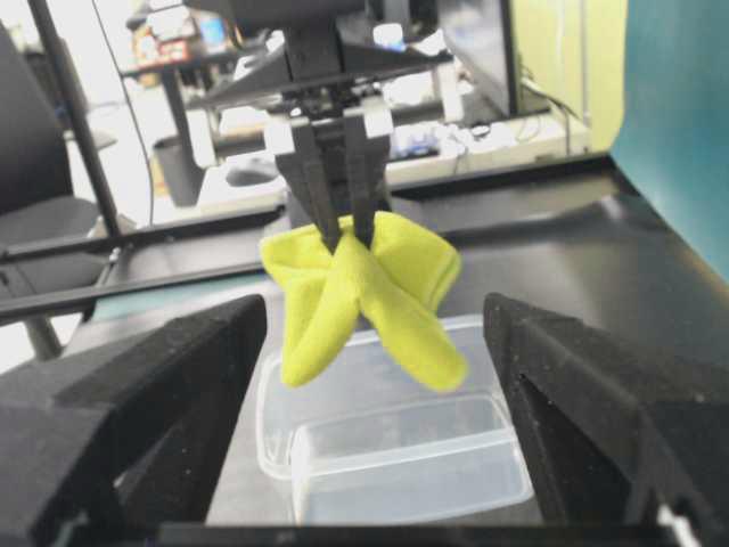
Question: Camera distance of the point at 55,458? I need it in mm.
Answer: 80

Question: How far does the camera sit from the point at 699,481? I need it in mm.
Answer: 77

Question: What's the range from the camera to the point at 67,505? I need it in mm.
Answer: 79

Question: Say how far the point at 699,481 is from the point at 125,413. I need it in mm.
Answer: 65

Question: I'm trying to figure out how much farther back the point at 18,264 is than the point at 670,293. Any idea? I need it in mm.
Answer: 321

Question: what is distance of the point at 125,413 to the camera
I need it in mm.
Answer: 89

